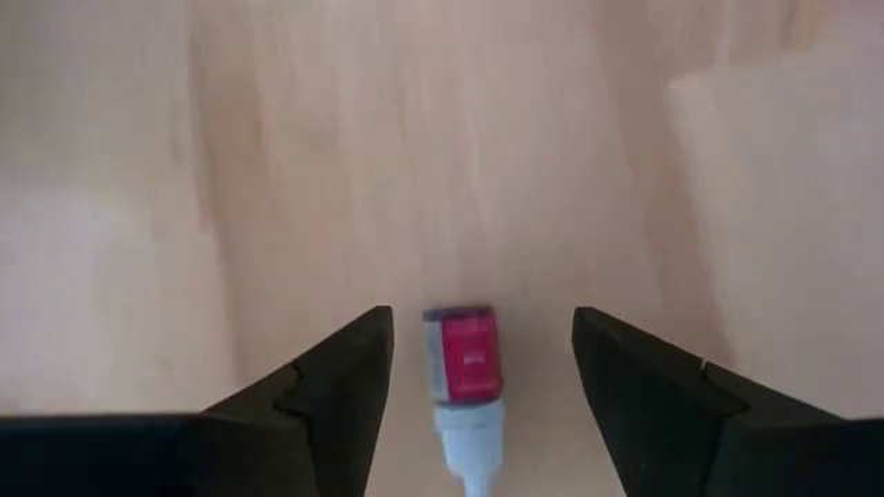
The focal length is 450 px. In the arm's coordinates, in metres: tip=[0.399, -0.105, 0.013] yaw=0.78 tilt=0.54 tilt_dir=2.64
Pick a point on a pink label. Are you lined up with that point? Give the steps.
Pink label: pixel (463, 366)
Where the gripper would land: (489, 330)
Offset right in the image ≈ -0.007 m
Offset up in the image ≈ -0.009 m
Image right, in the arm's axes = (cos(yaw), sin(yaw)) = (cos(0.78), sin(0.78)) = (0.711, 0.703)
Image up, in the arm's axes = (-sin(yaw), cos(yaw)) = (-0.703, 0.711)
Move = offset right × image right + offset up × image up = -0.007 × (0.711, 0.703) + (-0.009) × (-0.703, 0.711) = (0.001, -0.011) m
New position = tip + move = (0.399, -0.105) + (0.001, -0.011) = (0.400, -0.116) m
Length of the move = √(0.001² + (-0.011)²) = 0.011 m
Lined up (within 0.02 m)? 0.011 < 0.02, so yes
